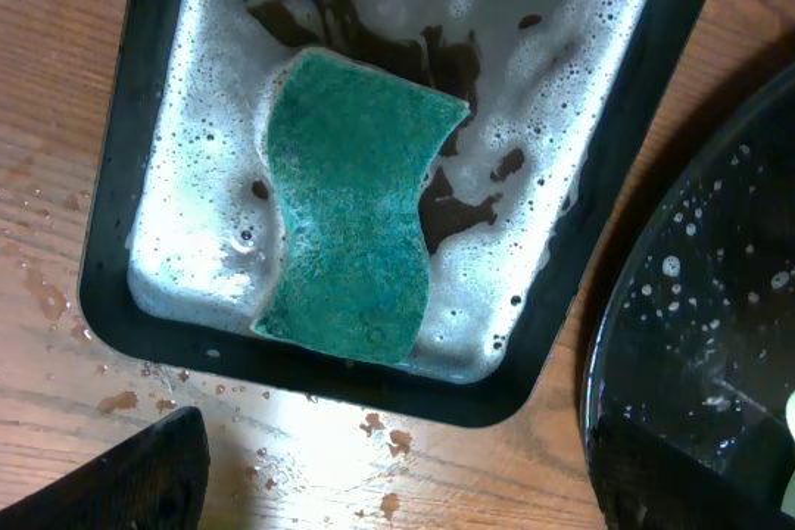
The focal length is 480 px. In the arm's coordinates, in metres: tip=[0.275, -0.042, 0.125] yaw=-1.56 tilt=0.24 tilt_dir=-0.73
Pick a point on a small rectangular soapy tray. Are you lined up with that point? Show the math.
Small rectangular soapy tray: pixel (470, 404)
Going straight down, the gripper lands at: (355, 276)
Error right in the picture ≈ 0.052 m
Error up in the picture ≈ -0.066 m
Picture right, in the arm's axes = (cos(yaw), sin(yaw)) = (cos(-1.56), sin(-1.56)) = (0.011, -1.000)
Picture up, in the arm's axes = (-sin(yaw), cos(yaw)) = (1.000, 0.011)
Move = error right * picture right + error up * picture up = 0.052 * (0.011, -1.000) + (-0.066) * (1.000, 0.011) = (-0.065, -0.053) m
New position = tip + move = (0.275, -0.042) + (-0.065, -0.053) = (0.210, -0.095) m
Distance to move = sqrt((-0.065)^2 + (-0.053)^2) = 0.084 m
Lined up (within 0.02 m)? 0.084 >= 0.02, so no
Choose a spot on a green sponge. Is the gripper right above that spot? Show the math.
Green sponge: pixel (361, 125)
Going straight down, the gripper lands at: (355, 276)
Error right in the picture ≈ 0.003 m
Error up in the picture ≈ 0.059 m
Picture right, in the arm's axes = (cos(yaw), sin(yaw)) = (cos(-1.56), sin(-1.56)) = (0.011, -1.000)
Picture up, in the arm's axes = (-sin(yaw), cos(yaw)) = (1.000, 0.011)
Move = error right * picture right + error up * picture up = 0.003 * (0.011, -1.000) + 0.059 * (1.000, 0.011) = (0.059, -0.002) m
New position = tip + move = (0.275, -0.042) + (0.059, -0.002) = (0.334, -0.044) m
Distance to move = sqrt(0.059^2 + (-0.002)^2) = 0.059 m
Lined up (within 0.02 m)? 0.059 >= 0.02, so no
